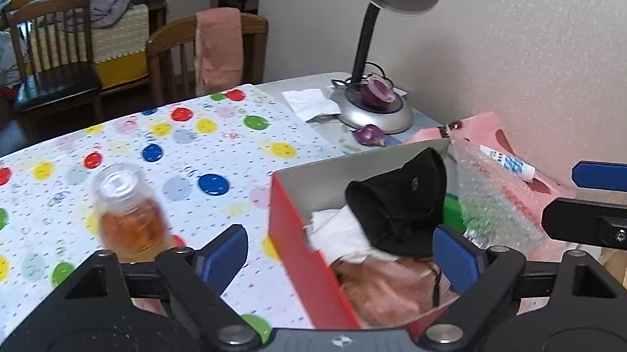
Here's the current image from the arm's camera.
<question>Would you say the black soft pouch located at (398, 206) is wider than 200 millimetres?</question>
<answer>No.</answer>
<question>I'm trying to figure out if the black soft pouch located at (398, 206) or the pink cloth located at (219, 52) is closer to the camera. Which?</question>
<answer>It's the black soft pouch.</answer>
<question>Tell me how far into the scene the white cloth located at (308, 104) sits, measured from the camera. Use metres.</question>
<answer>It's 0.705 metres away.</answer>
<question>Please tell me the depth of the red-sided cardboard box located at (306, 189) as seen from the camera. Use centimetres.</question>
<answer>That's 41.5 centimetres.</answer>
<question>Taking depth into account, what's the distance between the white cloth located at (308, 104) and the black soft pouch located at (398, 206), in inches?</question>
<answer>I get 15.5 inches.</answer>
